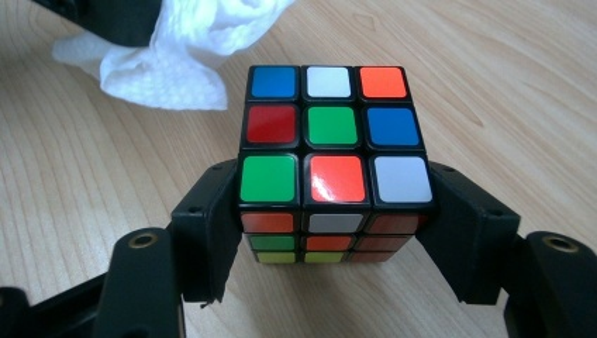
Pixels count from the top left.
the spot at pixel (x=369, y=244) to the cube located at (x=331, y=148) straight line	3.3 cm.
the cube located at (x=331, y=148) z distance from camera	7.9 cm.
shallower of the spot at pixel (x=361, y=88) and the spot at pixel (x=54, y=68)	The spot at pixel (x=361, y=88).
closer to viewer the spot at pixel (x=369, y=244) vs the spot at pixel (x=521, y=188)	The spot at pixel (x=369, y=244).
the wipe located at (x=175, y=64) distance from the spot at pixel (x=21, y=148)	12.6 cm.
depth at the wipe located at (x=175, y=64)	9.1 cm.
